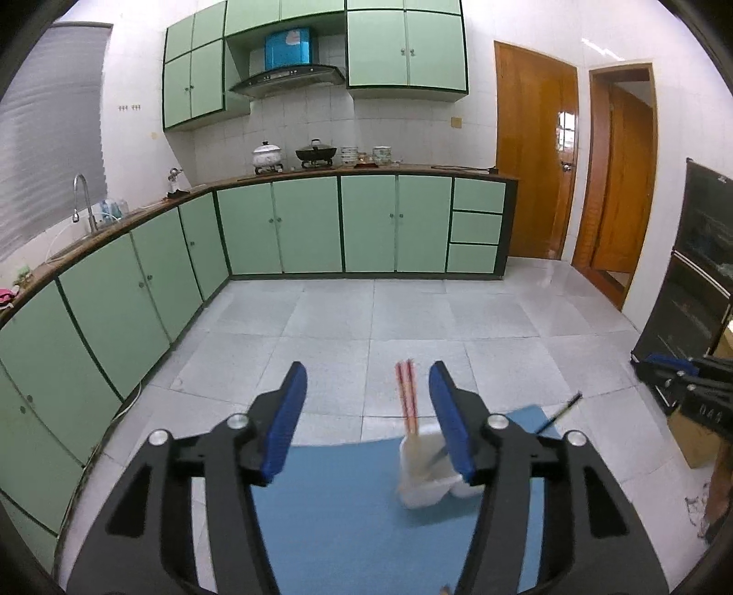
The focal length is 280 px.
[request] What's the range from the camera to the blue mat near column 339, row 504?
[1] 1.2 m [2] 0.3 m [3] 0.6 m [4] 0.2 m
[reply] 2
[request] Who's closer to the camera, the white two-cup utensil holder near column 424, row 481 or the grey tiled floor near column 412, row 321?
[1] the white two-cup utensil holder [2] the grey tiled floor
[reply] 1
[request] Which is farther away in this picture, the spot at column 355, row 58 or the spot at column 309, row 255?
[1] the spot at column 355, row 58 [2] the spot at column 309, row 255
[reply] 2
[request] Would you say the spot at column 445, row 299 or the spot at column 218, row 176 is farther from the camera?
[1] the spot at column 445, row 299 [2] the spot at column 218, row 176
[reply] 2
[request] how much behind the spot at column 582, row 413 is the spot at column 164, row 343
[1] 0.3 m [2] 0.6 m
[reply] 1
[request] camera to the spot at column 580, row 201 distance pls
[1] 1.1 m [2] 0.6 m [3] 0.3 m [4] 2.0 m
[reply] 4
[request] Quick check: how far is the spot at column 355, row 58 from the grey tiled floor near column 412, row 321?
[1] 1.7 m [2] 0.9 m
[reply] 1
